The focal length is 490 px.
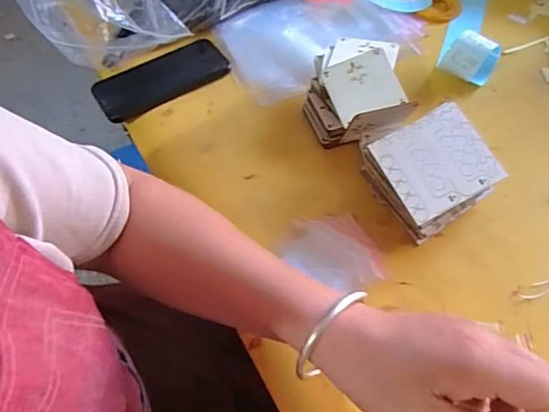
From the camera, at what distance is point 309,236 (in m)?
0.478

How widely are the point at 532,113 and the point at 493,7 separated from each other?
210 mm

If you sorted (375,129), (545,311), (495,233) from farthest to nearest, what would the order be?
(375,129) → (495,233) → (545,311)

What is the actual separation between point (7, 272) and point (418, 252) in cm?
33.3

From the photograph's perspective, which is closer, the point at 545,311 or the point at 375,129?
the point at 545,311

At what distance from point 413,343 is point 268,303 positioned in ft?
0.331

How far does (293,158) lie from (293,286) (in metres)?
0.230

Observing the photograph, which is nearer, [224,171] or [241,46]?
[224,171]

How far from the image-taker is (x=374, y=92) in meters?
0.516

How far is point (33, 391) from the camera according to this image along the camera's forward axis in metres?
0.261

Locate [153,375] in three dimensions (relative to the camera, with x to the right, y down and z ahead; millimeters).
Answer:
(-129, 183, 556)

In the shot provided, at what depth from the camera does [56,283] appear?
0.312 metres

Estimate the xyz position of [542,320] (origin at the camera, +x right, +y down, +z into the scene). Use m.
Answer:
(0.233, 0.100, 0.402)

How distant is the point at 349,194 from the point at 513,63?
303 millimetres

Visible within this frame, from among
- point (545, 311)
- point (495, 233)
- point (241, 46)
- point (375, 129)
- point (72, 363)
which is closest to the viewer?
point (72, 363)

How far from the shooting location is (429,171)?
0.438 meters

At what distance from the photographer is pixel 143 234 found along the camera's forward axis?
0.373 meters

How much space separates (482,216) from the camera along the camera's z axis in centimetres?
46.8

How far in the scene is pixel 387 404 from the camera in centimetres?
27.0

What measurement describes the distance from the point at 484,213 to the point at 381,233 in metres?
0.106

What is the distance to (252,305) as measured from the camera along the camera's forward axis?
33.4 cm

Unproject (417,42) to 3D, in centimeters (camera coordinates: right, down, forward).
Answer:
(19.4, -22.0, 63.1)

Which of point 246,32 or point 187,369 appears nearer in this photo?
point 187,369
